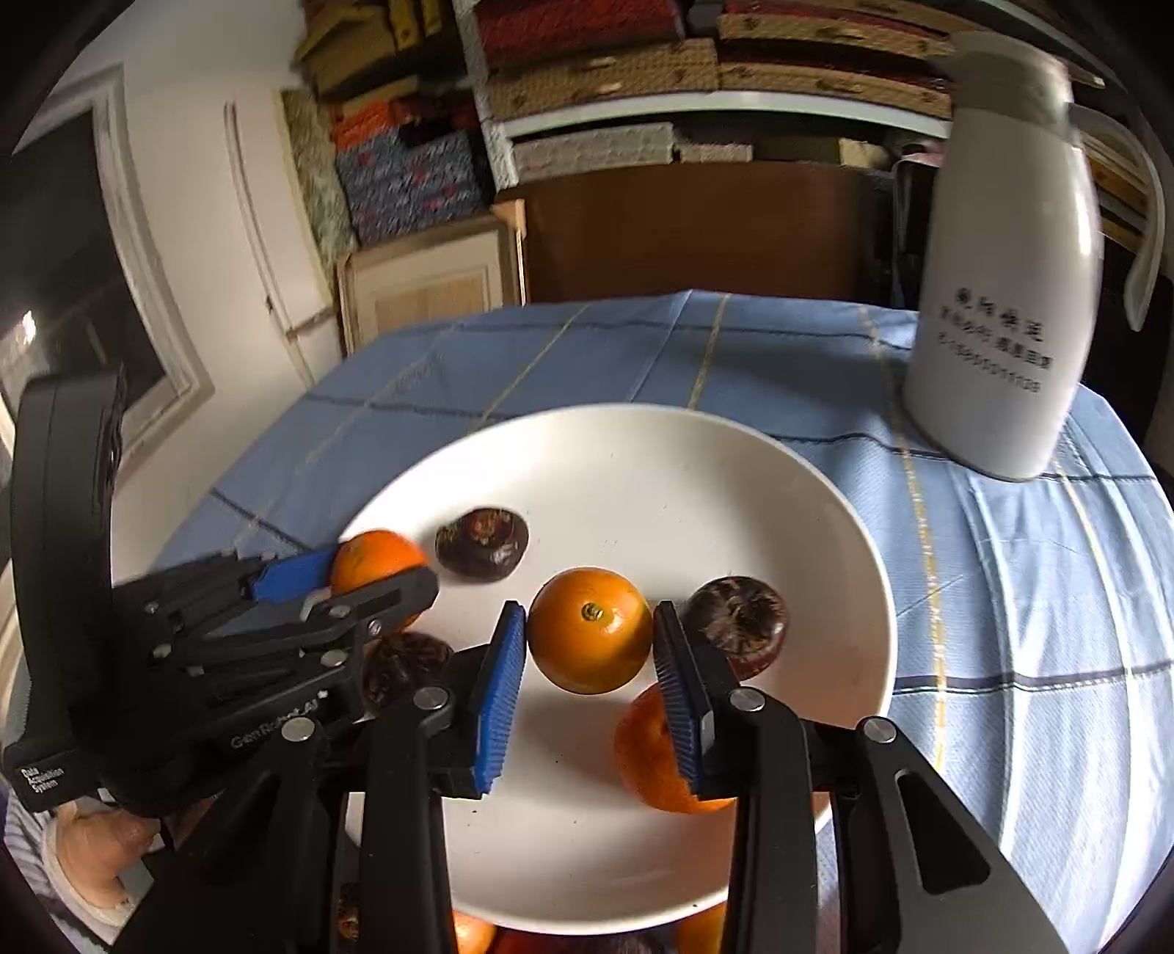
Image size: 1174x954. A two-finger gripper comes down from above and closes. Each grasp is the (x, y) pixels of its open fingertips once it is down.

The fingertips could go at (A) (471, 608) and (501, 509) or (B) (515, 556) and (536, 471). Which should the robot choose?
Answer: A

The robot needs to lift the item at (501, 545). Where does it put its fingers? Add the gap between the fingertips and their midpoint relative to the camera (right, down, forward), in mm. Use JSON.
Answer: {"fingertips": [[431, 555], [543, 569]], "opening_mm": 66, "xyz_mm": [-53, 31, 220]}

